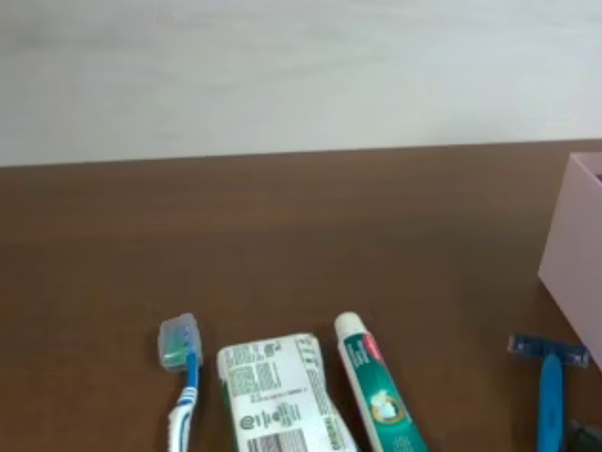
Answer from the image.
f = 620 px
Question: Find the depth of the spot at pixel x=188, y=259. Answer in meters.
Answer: I'd say 0.462 meters.

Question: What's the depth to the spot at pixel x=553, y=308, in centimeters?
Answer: It's 41.4 centimeters away.

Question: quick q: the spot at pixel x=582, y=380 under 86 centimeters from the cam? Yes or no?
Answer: Yes.

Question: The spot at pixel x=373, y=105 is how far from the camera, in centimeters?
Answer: Approximately 63.0 centimeters.

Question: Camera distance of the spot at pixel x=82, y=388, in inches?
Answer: It's 13.4 inches away.

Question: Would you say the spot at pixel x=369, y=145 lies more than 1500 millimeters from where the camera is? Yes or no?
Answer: No.

